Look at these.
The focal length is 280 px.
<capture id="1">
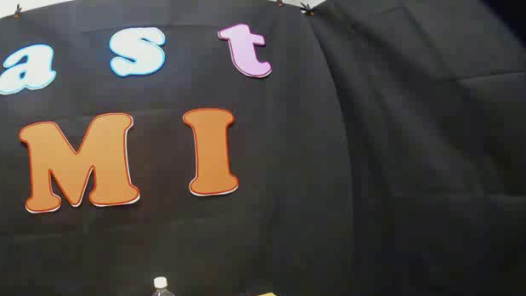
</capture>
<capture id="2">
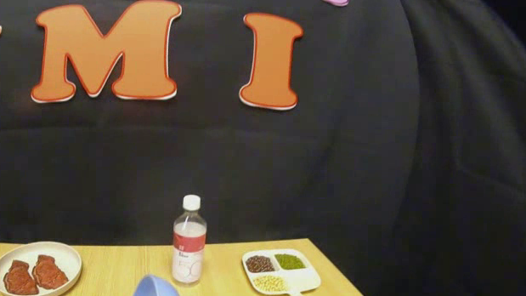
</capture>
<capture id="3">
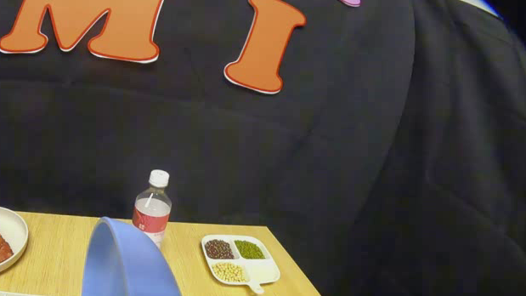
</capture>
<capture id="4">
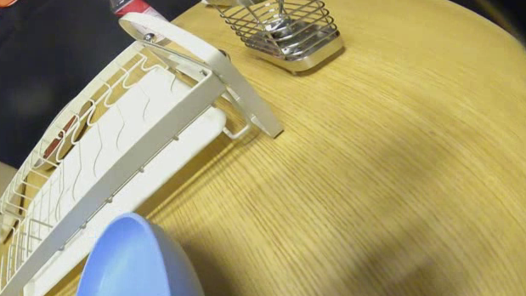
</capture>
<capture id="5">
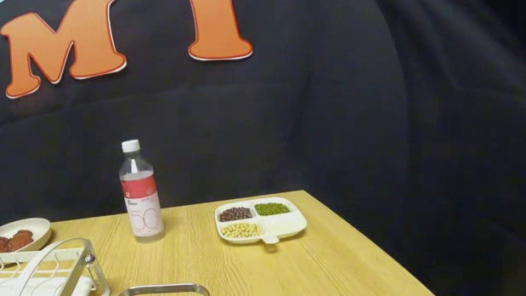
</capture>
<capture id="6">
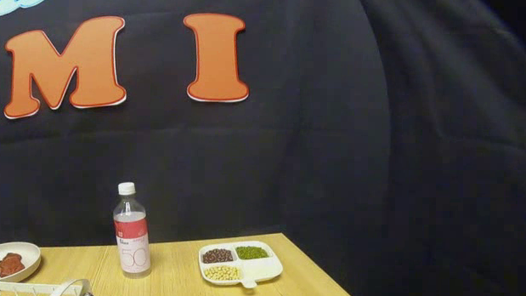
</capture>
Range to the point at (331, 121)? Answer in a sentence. In this image, the depth of the point at (331, 121) is roughly 74.4 centimetres.
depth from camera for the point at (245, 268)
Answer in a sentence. Seen from the camera, the point at (245, 268) lies at a depth of 43.4 centimetres.
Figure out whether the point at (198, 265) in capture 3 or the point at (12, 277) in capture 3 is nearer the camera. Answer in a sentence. Comparing the point at (12, 277) in capture 3 with the point at (198, 265) in capture 3, the nearer to the camera is the point at (12, 277) in capture 3.
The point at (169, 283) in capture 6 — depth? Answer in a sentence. From the look of it, the point at (169, 283) in capture 6 is 39.1 centimetres from the camera.
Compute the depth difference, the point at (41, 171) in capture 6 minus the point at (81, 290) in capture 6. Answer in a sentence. Taking the point at (81, 290) in capture 6 as the reference, the point at (41, 171) in capture 6 is farther away by 30.1 centimetres.
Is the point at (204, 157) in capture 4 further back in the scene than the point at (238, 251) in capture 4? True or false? True.
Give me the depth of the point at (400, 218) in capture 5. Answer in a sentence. The depth of the point at (400, 218) in capture 5 is 72.9 centimetres.
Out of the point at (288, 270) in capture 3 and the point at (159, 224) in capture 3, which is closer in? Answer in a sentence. Between the point at (288, 270) in capture 3 and the point at (159, 224) in capture 3, the one more in the foreground is the point at (159, 224) in capture 3.
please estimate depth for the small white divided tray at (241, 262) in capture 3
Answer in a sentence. The depth of the small white divided tray at (241, 262) in capture 3 is 47.7 centimetres.
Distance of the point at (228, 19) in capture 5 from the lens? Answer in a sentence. Seen from the camera, the point at (228, 19) in capture 5 lies at a depth of 62.2 centimetres.
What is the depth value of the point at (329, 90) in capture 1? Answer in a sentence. Relative to the camera, the point at (329, 90) in capture 1 sits at a depth of 102.3 centimetres.
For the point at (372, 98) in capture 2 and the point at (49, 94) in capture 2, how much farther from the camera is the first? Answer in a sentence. The range offset of the point at (372, 98) in capture 2 beyond the point at (49, 94) in capture 2 is 28.0 centimetres.
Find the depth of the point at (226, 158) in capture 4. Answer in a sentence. The point at (226, 158) in capture 4 appears at a camera distance of 23.0 centimetres.
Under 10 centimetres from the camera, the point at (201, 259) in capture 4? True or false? False.
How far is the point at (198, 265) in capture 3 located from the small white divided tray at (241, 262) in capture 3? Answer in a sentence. distance from the point at (198, 265) in capture 3 to the small white divided tray at (241, 262) in capture 3 is roughly 8.3 centimetres
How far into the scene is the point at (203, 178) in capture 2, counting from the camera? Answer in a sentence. The z-distance from the camera to the point at (203, 178) in capture 2 is 64.9 centimetres.
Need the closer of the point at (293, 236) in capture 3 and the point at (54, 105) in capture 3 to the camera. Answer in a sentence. Comparing how far the point at (293, 236) in capture 3 and the point at (54, 105) in capture 3 are from the camera, the nearer is the point at (54, 105) in capture 3.
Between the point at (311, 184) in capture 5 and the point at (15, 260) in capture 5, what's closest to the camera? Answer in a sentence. Measured from the camera, the closer of the point at (311, 184) in capture 5 and the point at (15, 260) in capture 5 is the point at (15, 260) in capture 5.
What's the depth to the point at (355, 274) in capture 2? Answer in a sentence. The distance from the camera to the point at (355, 274) in capture 2 is 83.4 centimetres.
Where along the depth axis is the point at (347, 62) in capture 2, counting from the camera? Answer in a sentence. The distance between the lens and the point at (347, 62) in capture 2 is 73.6 centimetres.
